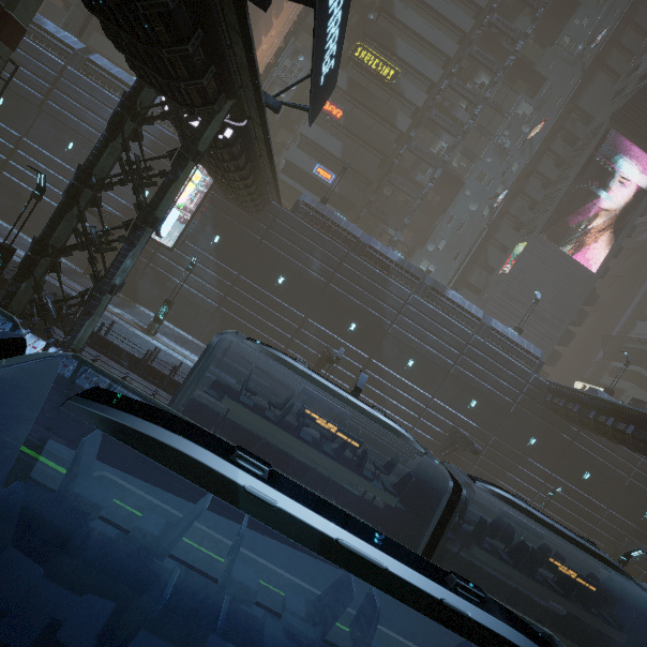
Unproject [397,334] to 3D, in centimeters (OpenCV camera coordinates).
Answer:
(580, 86, 2695)

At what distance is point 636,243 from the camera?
63031 mm

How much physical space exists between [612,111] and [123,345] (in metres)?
53.5

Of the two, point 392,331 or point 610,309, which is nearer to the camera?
point 392,331

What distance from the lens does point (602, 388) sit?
52.5 m

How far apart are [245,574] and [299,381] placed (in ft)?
73.9

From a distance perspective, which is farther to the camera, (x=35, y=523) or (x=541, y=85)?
(x=541, y=85)

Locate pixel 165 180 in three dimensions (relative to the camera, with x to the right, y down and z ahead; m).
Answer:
(-5.67, -5.13, 12.11)

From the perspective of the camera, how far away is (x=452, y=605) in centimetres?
358

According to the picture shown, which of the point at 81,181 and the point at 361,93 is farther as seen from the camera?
the point at 361,93

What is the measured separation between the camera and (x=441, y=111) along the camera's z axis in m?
39.0

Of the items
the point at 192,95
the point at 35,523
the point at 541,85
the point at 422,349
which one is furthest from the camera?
the point at 541,85

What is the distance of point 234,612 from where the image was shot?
424 cm

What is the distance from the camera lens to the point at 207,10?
804cm

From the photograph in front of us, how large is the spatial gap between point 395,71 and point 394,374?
3061 cm

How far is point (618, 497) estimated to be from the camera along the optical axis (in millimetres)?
29569

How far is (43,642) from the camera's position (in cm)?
295

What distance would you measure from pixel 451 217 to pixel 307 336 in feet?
80.1

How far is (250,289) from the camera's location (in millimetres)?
25866

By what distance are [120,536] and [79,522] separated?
0.50 m

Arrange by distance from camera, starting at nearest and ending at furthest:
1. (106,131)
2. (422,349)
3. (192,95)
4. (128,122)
(192,95), (106,131), (128,122), (422,349)

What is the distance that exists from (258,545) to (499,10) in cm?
5439

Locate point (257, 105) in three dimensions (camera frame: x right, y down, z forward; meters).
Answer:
(-2.46, -8.12, 12.57)
